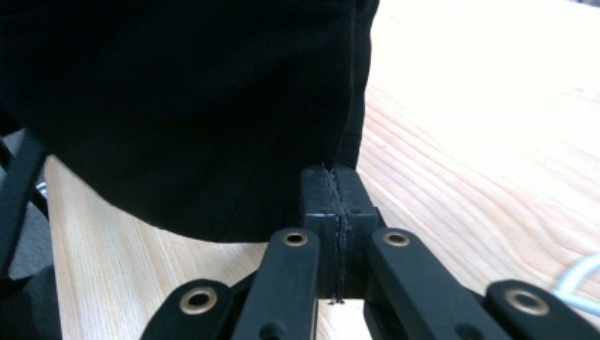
point (x=224, y=156) z distance from camera (mm)	129
Distance (point (x=336, y=285), point (x=559, y=264)) (mm)	156
point (x=544, y=142) z-depth (mm)	226
deeper of point (x=440, y=152) and point (x=559, y=264)	point (x=440, y=152)
point (x=224, y=156)–point (x=544, y=142) distance (mm)	235
farther object (point (x=418, y=75) | point (x=336, y=285))	point (x=418, y=75)
point (x=98, y=310) depth estimate (mm)	169
